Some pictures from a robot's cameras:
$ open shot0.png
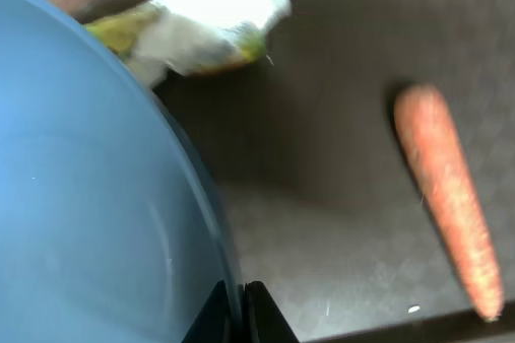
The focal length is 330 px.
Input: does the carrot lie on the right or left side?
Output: right
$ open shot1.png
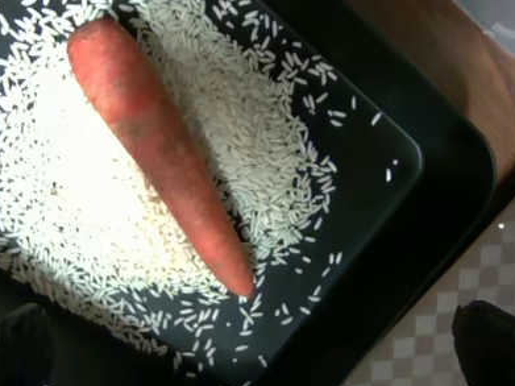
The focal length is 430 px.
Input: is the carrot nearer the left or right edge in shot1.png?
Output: left
